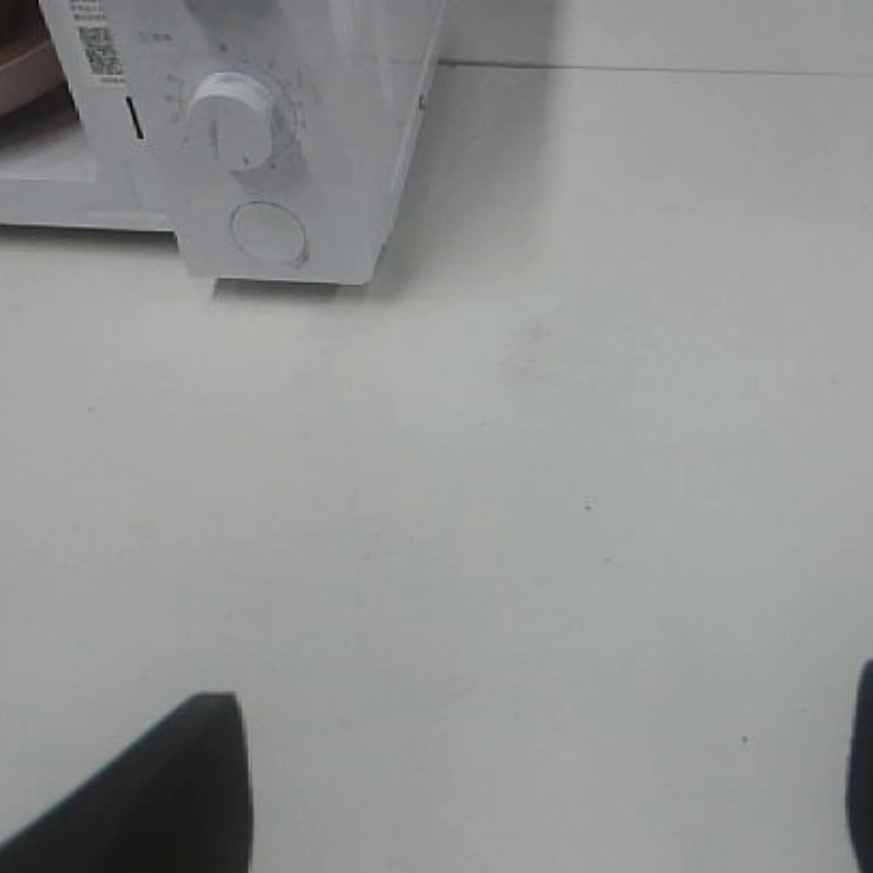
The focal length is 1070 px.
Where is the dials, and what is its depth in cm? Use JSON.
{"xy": [236, 118], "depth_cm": 43.5}
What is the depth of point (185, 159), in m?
0.468
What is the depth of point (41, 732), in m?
0.383
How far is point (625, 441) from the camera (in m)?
0.467
